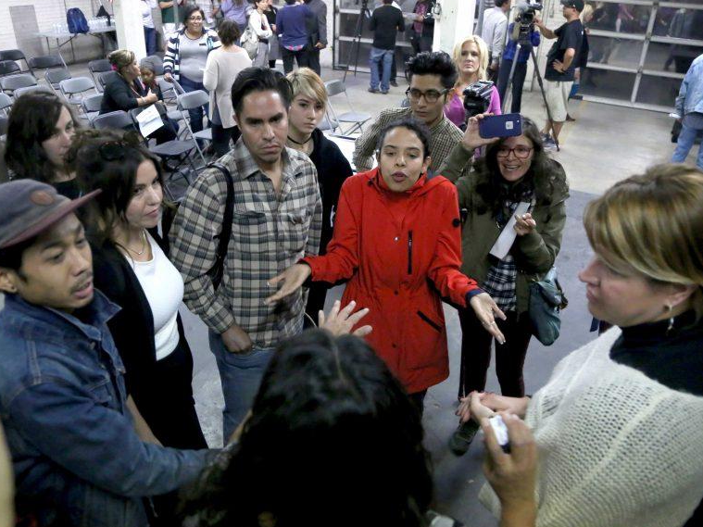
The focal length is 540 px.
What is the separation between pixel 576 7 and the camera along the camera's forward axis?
698 centimetres

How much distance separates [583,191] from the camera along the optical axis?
6.09 metres

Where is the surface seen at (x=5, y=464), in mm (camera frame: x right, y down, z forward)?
(-479, 278, 742)

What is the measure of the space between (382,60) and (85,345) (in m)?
9.47

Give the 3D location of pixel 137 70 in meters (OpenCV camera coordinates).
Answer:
(-2.15, -1.94, 5.40)

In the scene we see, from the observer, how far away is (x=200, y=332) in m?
3.59

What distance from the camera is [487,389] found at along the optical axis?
10.3 feet

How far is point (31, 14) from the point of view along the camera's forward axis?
1103 centimetres

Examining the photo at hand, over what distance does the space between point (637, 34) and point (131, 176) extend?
10.4m

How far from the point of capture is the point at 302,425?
885mm

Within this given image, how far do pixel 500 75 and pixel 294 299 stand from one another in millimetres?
6789

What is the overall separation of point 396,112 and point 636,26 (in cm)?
866

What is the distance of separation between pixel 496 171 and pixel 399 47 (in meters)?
10.0

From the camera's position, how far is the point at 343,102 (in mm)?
9387

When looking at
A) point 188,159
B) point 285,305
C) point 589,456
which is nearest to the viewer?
point 589,456

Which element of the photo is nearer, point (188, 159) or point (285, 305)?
point (285, 305)

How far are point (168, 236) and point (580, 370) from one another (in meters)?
1.52

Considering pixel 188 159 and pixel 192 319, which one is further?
pixel 188 159

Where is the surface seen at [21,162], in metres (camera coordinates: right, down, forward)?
(-1.56, -0.48, 2.54)

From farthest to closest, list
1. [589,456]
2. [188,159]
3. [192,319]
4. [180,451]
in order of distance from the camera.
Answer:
[188,159], [192,319], [180,451], [589,456]

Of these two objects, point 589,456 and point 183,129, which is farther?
point 183,129

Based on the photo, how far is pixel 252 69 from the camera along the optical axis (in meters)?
2.11

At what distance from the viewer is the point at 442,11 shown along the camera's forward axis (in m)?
7.38
